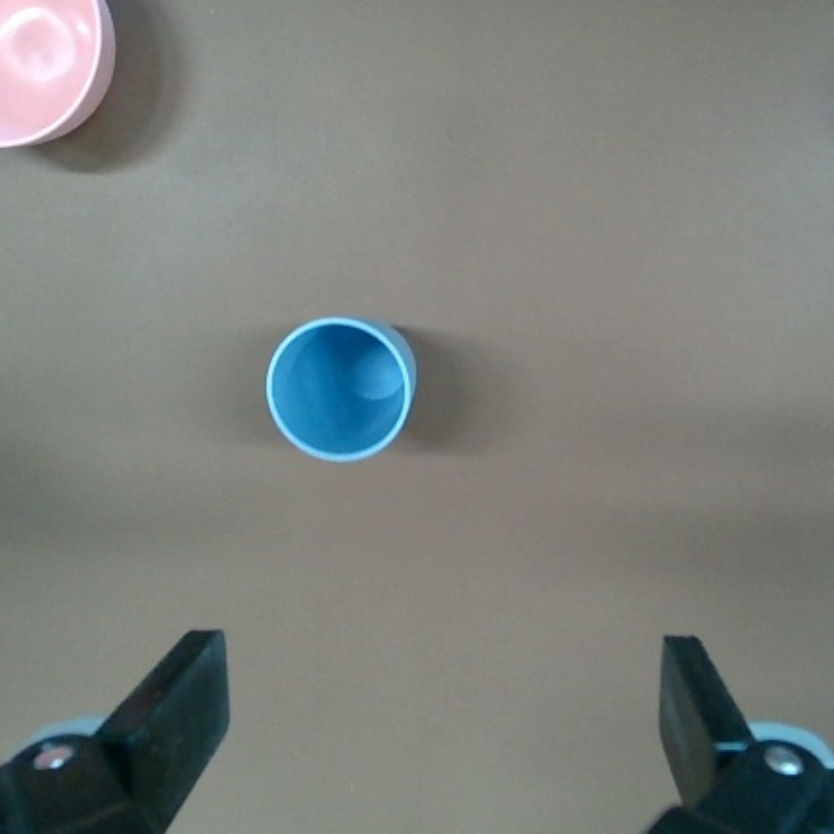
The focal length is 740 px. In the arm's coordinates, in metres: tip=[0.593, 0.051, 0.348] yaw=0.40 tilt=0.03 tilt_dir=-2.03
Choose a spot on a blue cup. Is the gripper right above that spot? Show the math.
Blue cup: at (344, 372)
Going straight down, the gripper lands at: (489, 403)
Gap right in the image ≈ -0.098 m
Gap up in the image ≈ 0.023 m
Image right, in the arm's axes = (cos(yaw), sin(yaw)) = (cos(0.40), sin(0.40)) = (0.921, 0.389)
Image up, in the arm's axes = (-sin(yaw), cos(yaw)) = (-0.389, 0.921)
Move = gap right * image right + gap up * image up = -0.098 * (0.921, 0.389) + 0.023 * (-0.389, 0.921) = (-0.099, -0.017) m
New position = tip + move = (0.593, 0.051) + (-0.099, -0.017) = (0.494, 0.034) m
Distance to move = sqrt((-0.099)^2 + (-0.017)^2) = 0.100 m
Lined up (within 0.02 m)? 0.100 >= 0.02, so no
